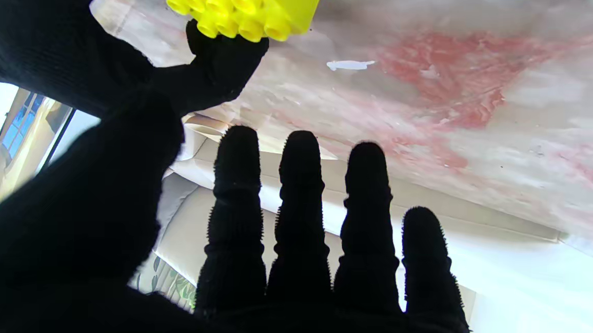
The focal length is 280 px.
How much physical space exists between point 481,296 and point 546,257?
96 mm

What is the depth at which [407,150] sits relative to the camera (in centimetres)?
32.0

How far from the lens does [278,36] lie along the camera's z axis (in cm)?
10.8

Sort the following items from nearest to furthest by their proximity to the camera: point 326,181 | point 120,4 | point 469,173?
point 120,4 → point 469,173 → point 326,181

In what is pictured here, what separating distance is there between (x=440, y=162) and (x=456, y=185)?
8.4 cm

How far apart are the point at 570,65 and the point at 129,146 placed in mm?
169

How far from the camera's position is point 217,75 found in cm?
14.8

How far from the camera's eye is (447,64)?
0.496ft

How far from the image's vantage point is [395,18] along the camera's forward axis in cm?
13.5

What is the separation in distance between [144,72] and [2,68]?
0.06 m

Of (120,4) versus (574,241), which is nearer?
(120,4)

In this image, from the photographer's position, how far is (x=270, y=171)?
640 millimetres

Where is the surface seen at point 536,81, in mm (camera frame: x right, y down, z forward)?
(116, -41, 136)

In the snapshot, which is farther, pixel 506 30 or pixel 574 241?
pixel 574 241

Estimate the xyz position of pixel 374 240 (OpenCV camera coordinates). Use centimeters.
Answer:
(3.6, 3.4, 13.0)

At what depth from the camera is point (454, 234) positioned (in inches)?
16.75

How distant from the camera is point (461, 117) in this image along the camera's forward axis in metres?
0.20

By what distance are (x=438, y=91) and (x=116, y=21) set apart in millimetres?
334

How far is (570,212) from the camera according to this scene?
11.46 inches

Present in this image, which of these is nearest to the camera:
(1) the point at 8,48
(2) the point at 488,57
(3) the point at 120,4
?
(1) the point at 8,48

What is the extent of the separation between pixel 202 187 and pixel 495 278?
1.976 feet

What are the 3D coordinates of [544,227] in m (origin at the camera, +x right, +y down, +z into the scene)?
(0.333, 0.083, 0.382)

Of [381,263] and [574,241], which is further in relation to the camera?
[574,241]
